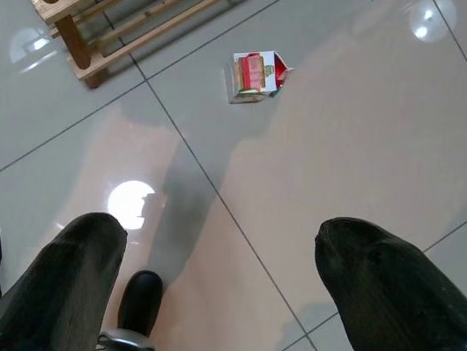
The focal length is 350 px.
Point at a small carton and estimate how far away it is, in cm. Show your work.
Position in the image: (255, 74)
Endpoints: (226, 78), (286, 74)
Size in the image = sqrt((286 - 226)**2 + (78 - 74)**2) = 60 px
Real size ~ 10.7 cm
Distance = focal length * real size / size in the image = 350 * 10.7 / 60 = 62.4 cm
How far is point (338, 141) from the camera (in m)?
0.696
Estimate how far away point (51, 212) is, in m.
0.646
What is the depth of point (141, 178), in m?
0.663
